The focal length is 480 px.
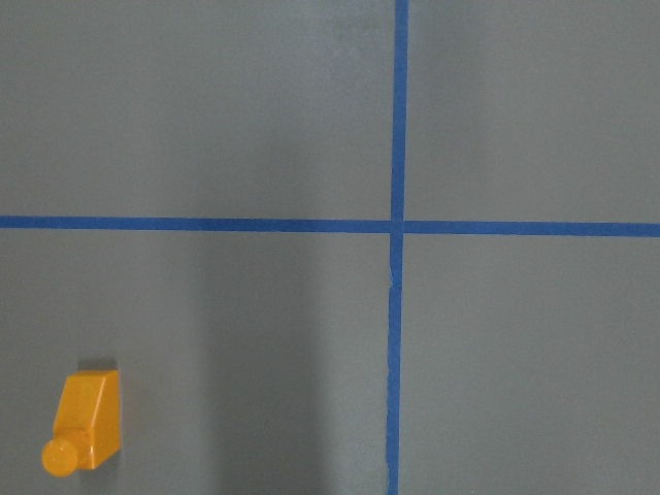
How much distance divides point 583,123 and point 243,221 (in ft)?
0.871

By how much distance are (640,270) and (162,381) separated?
1.227ft

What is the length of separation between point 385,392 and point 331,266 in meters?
0.105

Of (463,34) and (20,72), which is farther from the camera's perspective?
(20,72)

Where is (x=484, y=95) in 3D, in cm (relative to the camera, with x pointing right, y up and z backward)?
(11.5, 11.3, -35.8)

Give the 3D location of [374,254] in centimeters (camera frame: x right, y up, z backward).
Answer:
(3.3, -0.6, -36.5)

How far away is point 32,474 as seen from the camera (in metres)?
0.384

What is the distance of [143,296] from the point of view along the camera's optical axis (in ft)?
1.237

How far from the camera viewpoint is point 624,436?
354 millimetres

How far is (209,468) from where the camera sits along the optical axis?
0.375 m

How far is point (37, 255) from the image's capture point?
38.3 centimetres

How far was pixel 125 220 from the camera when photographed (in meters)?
0.378

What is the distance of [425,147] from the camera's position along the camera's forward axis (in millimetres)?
361

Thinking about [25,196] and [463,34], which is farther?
[25,196]

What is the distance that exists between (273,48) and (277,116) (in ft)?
0.170

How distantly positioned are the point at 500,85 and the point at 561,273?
14.8 cm

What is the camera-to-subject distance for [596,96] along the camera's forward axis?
1.156 feet

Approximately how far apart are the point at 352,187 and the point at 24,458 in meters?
0.344

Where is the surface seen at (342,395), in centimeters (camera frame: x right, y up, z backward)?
(0.9, -11.5, -36.7)

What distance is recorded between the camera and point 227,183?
372 millimetres
